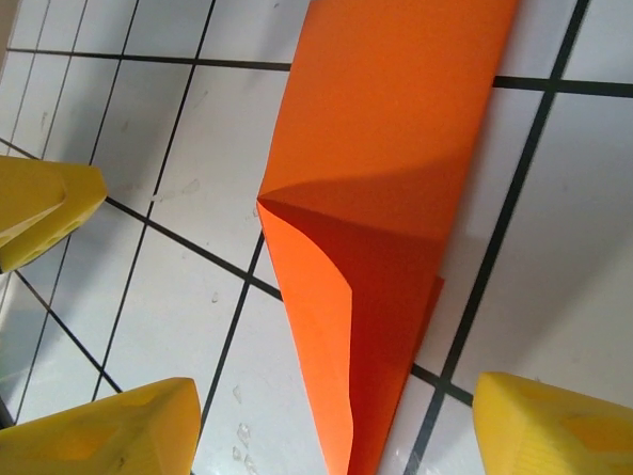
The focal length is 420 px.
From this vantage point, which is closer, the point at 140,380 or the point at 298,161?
the point at 298,161

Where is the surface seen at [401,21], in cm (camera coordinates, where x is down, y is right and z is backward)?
(-8.4, 3.4, -16.5)

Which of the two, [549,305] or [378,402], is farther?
[378,402]

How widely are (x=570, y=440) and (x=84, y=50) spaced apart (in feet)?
1.384

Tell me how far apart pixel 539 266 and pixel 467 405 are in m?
0.048

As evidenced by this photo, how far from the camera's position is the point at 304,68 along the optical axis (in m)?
0.193

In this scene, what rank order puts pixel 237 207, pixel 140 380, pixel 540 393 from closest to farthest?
pixel 540 393 < pixel 237 207 < pixel 140 380

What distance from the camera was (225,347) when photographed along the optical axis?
199 mm

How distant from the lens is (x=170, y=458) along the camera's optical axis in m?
0.079

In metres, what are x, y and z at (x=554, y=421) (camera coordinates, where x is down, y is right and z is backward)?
(0.030, 0.039, -0.067)

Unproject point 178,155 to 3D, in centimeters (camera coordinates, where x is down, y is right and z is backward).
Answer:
(-4.8, -8.0, -24.8)

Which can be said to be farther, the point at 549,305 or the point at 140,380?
the point at 140,380

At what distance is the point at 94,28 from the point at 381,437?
38.2 centimetres

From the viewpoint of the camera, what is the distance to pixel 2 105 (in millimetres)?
481

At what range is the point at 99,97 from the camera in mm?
326

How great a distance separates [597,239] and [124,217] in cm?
25.9

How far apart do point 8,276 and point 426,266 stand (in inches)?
16.17

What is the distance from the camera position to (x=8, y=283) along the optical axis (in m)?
0.391

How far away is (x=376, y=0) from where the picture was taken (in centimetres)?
17.4

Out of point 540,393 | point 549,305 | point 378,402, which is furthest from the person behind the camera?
point 378,402

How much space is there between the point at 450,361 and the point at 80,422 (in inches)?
4.12

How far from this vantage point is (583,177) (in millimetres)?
119

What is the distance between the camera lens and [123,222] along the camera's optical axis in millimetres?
275
